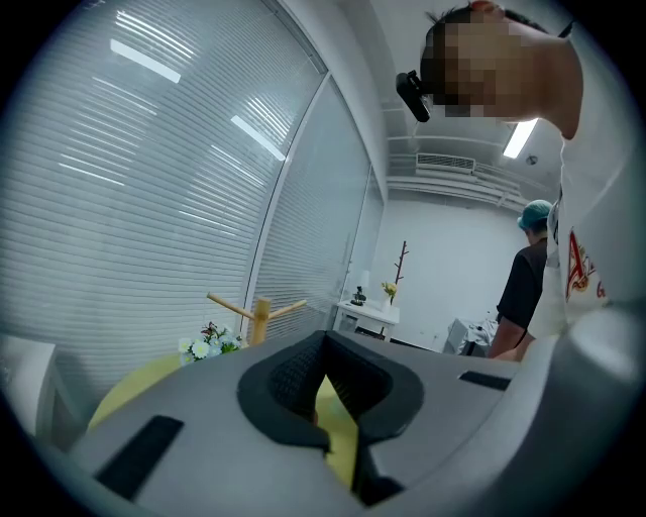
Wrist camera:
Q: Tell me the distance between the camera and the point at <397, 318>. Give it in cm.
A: 127
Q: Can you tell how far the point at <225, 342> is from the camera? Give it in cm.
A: 32
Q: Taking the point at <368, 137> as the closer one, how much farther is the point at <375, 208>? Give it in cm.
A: 69
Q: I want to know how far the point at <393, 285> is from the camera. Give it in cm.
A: 145
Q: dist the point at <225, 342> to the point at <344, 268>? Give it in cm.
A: 122
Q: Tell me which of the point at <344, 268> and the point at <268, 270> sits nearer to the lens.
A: point at <268, 270>
